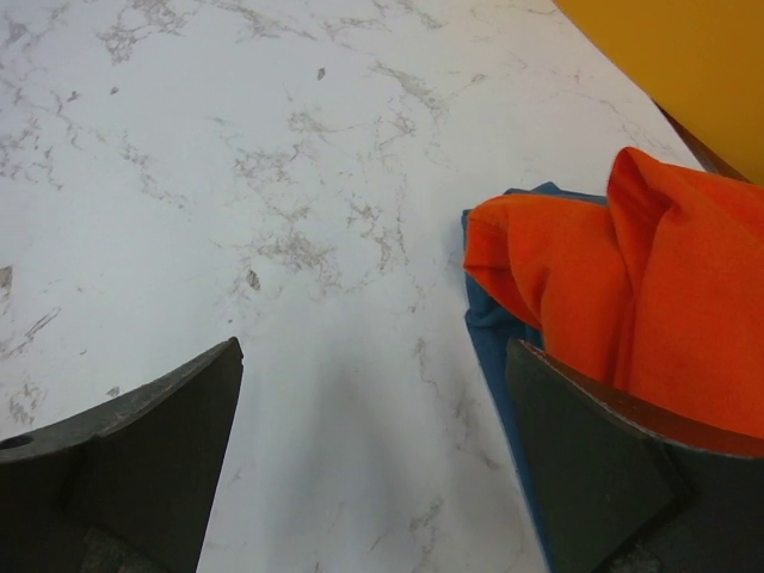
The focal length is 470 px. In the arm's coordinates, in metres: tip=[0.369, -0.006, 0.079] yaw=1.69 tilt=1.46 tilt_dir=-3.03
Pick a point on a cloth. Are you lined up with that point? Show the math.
Cloth: at (638, 287)
Spot straight below the gripper: (374, 419)
Error right in the image ≈ 0.094 m
Error up in the image ≈ 0.026 m
Image right, in the arm's axes = (cos(yaw), sin(yaw)) = (cos(1.69), sin(1.69)) = (-0.119, 0.993)
Image up, in the arm's axes = (-sin(yaw), cos(yaw)) = (-0.993, -0.119)
Move = error right * image right + error up * image up = 0.094 * (-0.119, 0.993) + 0.026 * (-0.993, -0.119) = (-0.037, 0.090) m
New position = tip + move = (0.369, -0.006) + (-0.037, 0.090) = (0.332, 0.084) m
Distance to move = sqrt((-0.037)^2 + 0.090^2) = 0.097 m
Lined up (within 0.02 m)? 0.097 >= 0.02, so no
